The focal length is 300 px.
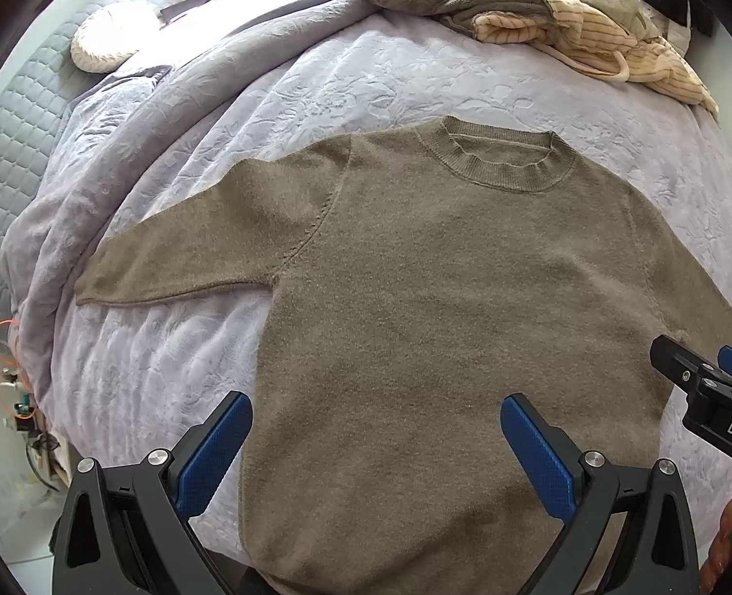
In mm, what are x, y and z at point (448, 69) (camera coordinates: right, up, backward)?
(113, 324, -320)

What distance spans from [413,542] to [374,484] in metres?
0.06

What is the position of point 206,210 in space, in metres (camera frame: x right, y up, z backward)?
(-0.182, 0.100, -0.295)

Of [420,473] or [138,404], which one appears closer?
[420,473]

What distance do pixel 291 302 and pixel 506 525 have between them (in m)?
0.27

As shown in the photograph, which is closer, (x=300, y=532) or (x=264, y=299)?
(x=300, y=532)

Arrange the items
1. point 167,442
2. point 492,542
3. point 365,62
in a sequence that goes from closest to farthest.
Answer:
point 492,542
point 167,442
point 365,62

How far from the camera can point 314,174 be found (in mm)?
292

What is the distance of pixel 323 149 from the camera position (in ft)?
0.99

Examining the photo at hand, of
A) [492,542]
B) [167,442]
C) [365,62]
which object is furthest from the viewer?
[365,62]

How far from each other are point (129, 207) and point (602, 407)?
0.64 meters

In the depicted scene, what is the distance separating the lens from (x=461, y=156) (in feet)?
0.90

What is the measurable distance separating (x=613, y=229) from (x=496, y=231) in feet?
0.48

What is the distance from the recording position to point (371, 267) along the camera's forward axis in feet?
0.83

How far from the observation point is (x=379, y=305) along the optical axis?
0.794 feet

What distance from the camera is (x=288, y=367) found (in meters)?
0.23

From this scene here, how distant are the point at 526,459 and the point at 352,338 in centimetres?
17.4

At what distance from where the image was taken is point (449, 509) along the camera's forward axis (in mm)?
182

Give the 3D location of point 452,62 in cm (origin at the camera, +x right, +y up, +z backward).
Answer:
(12.2, 34.7, -32.4)

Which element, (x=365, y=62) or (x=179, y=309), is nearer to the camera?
(x=179, y=309)

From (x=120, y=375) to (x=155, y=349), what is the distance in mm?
80

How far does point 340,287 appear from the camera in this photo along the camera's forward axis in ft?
0.83

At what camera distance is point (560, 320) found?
0.22m
